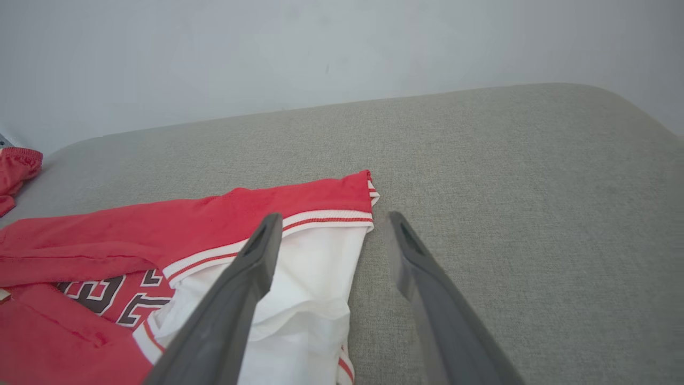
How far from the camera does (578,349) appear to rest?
135 mm

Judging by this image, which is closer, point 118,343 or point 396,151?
point 118,343

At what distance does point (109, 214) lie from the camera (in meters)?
0.254

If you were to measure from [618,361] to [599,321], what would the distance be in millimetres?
21

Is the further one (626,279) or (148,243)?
(148,243)

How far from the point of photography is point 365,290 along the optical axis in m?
0.176

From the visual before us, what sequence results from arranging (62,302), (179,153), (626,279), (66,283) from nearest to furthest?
(626,279), (62,302), (66,283), (179,153)

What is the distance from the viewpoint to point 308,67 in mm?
532

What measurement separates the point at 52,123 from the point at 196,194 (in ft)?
2.806

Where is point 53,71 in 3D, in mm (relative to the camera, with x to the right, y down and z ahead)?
(-714, -298, 611)

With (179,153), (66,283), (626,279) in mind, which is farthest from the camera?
(179,153)

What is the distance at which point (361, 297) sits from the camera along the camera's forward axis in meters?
0.174

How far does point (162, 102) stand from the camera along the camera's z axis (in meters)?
0.635

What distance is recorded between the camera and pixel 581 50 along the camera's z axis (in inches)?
17.34

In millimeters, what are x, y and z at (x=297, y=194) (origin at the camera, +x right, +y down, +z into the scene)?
(-36, 3, 222)

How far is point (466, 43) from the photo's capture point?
18.22 inches

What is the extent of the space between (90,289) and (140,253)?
64 mm

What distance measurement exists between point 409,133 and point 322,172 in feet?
0.363

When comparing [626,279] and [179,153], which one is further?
[179,153]

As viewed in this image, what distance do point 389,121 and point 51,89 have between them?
0.903 meters

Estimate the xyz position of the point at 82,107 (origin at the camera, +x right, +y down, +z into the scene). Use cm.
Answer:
(-69.4, -22.5, 67.6)

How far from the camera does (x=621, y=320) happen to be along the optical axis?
0.452 feet

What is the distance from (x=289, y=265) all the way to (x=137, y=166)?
309mm
